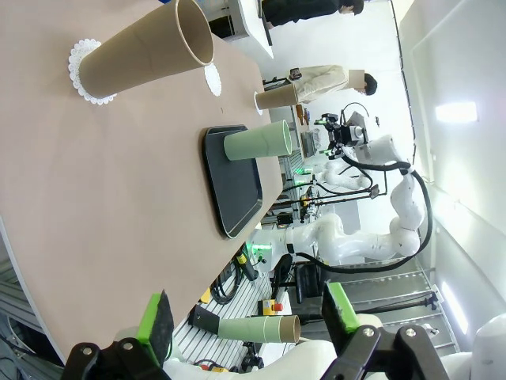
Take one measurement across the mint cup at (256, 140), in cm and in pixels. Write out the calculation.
Physical size ≈ 6.8 cm
Endpoints: (255, 128), (259, 157)
Size in the image = √((259 − 255)² + (157 − 128)²) = 29 px
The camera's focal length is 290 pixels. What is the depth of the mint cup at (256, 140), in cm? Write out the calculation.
Depth = focal length × physical size / size in the image = 290 × 6.8 / 29 = 68.0 cm
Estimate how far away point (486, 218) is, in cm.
241.6
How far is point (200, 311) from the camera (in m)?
0.733
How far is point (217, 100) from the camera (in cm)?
70.4
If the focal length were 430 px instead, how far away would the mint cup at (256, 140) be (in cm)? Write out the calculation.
Depth = focal length × physical size / size in the image = 430 × 6.8 / 29 = 100.8 cm
